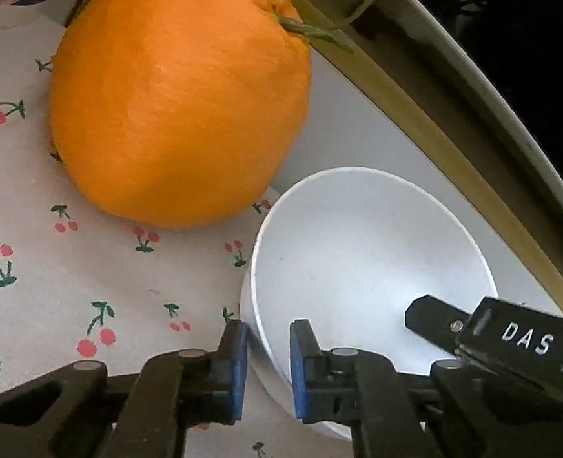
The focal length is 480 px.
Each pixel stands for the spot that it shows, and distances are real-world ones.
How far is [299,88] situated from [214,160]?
0.121 feet

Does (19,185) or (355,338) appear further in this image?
(355,338)

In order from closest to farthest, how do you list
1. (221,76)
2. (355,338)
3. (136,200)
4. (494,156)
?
(221,76), (136,200), (355,338), (494,156)

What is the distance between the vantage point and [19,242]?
0.137 meters

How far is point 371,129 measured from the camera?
243 mm

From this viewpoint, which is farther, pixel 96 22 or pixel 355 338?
pixel 355 338

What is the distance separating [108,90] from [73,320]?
72 millimetres

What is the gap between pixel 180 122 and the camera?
13.2 cm

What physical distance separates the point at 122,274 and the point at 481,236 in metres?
0.214

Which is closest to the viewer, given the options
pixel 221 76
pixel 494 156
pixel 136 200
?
pixel 221 76

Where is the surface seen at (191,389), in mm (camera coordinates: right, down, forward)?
(-19, 34, 97)

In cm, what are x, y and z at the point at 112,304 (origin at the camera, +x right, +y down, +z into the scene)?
(-5.7, 2.6, 15.3)

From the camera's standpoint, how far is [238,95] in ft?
0.440

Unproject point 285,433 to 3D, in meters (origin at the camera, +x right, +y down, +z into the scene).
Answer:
(0.002, 0.080, 0.176)

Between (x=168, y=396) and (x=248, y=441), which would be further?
(x=248, y=441)

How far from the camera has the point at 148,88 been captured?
5.01 inches

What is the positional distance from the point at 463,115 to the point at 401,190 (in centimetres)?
10.0

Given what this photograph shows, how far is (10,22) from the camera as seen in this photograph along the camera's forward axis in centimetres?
16.6

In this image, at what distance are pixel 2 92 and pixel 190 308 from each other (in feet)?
0.361

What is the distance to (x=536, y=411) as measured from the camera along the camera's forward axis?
2.97 inches

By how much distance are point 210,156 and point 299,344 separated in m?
0.061

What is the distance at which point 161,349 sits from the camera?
15.9 cm

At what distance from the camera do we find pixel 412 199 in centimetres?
20.4
